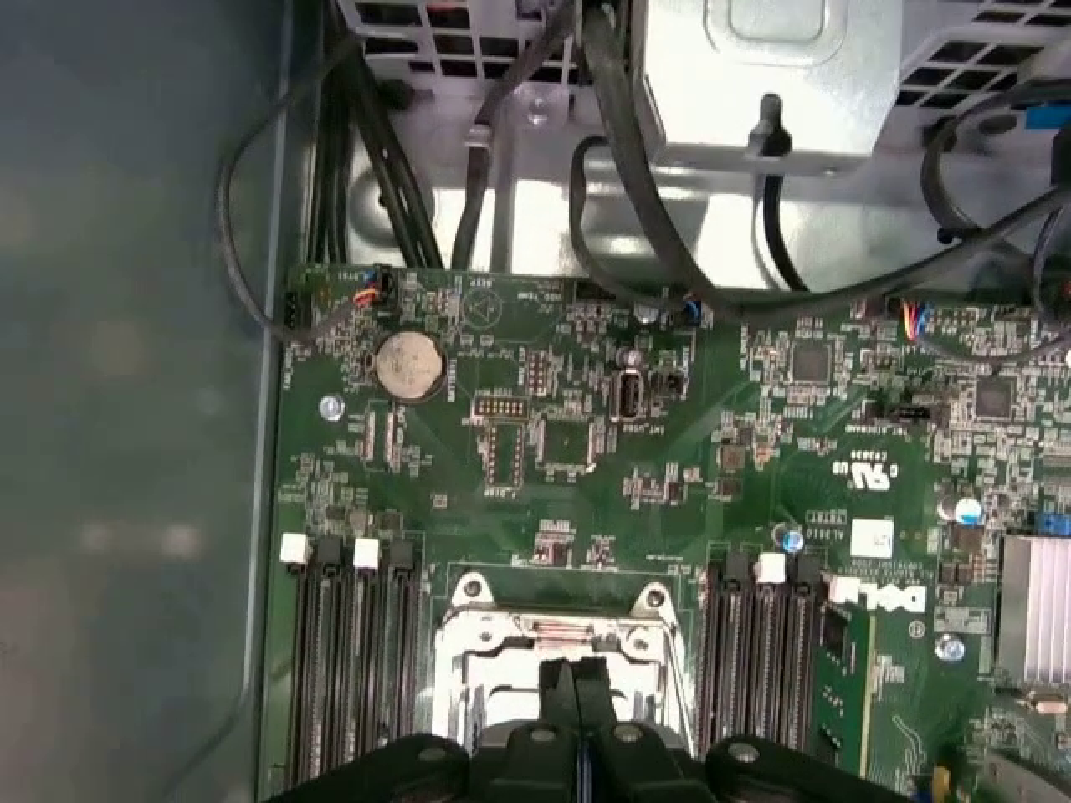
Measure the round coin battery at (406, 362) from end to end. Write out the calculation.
Real size: about 2.2 cm
Endpoints: (383, 339), (435, 391)
Size in the image = sqrt((435 - 383)^2 + (391 - 339)^2) = 74 px
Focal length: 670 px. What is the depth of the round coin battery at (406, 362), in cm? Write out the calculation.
Depth = focal length * real size / size in the image = 670 * 2.2 / 74 = 19.9 cm
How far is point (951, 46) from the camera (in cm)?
17.7
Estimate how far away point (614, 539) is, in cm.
20.5
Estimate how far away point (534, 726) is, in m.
0.11
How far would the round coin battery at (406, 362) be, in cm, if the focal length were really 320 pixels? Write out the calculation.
Depth = focal length * real size / size in the image = 320 * 2.2 / 74 = 9.5 cm
